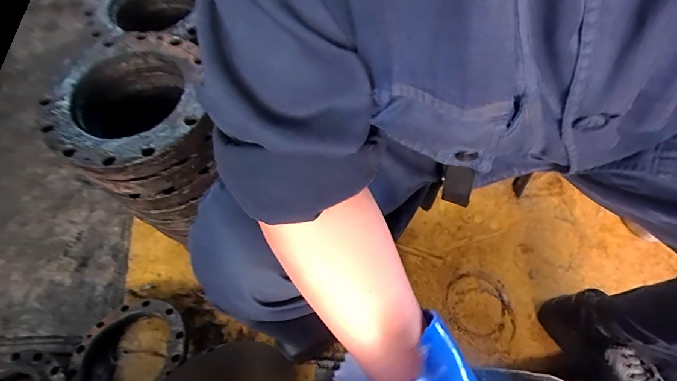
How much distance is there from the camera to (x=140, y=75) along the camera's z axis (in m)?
0.516

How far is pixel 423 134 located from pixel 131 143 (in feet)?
1.121

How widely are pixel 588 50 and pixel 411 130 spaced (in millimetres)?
107

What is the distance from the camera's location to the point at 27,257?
2.767ft

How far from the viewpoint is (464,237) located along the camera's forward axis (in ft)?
2.526

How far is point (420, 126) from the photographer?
218mm

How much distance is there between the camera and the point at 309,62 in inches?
7.29

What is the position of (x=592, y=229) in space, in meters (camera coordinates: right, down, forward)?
(0.536, 0.082, 0.765)

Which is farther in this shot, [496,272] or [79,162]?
[496,272]

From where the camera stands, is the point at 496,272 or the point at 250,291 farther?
the point at 496,272

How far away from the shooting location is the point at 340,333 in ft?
0.736

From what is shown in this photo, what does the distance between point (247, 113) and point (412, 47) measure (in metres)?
0.094

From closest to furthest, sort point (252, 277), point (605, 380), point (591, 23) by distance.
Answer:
point (591, 23) < point (252, 277) < point (605, 380)

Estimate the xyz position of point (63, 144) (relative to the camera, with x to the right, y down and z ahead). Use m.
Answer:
(-0.317, -0.052, 0.419)

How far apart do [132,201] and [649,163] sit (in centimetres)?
59.0

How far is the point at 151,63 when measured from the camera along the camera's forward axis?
497 millimetres

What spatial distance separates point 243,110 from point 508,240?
0.713m

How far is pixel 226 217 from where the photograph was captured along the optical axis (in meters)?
0.281

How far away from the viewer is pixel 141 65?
0.502 m

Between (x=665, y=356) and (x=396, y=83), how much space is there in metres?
0.572

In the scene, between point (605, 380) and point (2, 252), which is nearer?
point (605, 380)

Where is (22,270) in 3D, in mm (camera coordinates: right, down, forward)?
(-722, 182, 831)

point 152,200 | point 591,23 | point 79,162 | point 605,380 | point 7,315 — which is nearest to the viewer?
point 591,23
